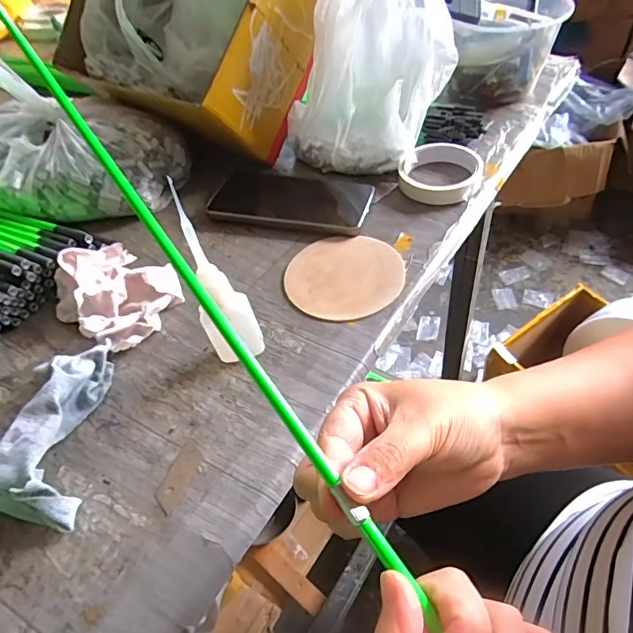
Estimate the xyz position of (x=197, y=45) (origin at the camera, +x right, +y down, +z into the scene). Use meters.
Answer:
(-0.109, -0.262, 0.516)

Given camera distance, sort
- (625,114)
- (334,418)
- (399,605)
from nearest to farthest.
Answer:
1. (399,605)
2. (334,418)
3. (625,114)

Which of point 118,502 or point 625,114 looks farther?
point 625,114

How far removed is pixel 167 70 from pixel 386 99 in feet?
0.724

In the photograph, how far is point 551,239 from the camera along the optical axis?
1.373 m

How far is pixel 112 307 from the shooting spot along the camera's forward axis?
416 mm

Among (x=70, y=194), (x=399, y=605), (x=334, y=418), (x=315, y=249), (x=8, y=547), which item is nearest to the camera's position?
(x=399, y=605)

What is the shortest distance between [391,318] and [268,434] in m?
0.138

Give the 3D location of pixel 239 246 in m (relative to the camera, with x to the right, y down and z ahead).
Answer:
(-0.068, -0.063, 0.476)

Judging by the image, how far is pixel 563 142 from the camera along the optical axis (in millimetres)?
1240

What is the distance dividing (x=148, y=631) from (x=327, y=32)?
520mm

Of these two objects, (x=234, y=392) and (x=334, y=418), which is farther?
(x=234, y=392)

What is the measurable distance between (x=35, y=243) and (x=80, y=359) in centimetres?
15.4

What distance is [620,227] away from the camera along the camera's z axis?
1313 millimetres

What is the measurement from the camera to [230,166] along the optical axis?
0.594 meters

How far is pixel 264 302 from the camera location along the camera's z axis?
0.420 m

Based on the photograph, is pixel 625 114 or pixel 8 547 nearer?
pixel 8 547

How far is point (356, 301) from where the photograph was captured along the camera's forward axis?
1.324 ft

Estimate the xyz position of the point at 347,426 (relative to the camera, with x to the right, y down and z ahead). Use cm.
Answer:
(1.6, 5.3, 21.5)

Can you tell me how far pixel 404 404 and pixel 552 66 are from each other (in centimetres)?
59.6

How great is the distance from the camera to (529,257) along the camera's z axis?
137.7 centimetres

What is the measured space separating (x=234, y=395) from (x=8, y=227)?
296mm

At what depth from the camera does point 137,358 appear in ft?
1.303
